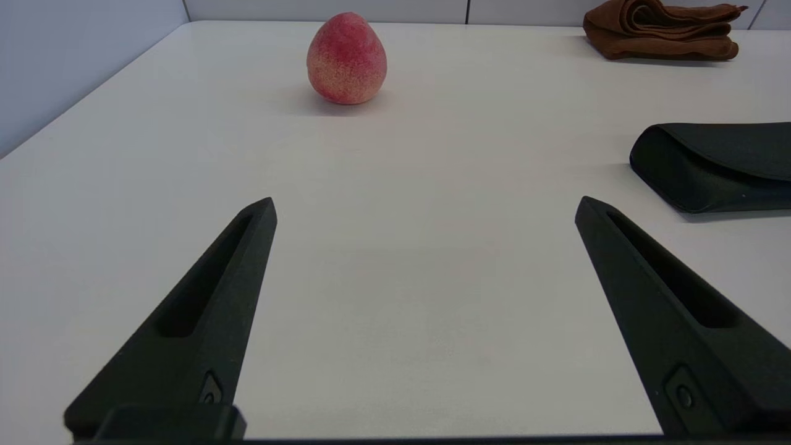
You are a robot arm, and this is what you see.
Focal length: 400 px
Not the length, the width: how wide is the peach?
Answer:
About 7.4 centimetres, judging by the image.
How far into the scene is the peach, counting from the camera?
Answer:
Close to 34.3 centimetres.
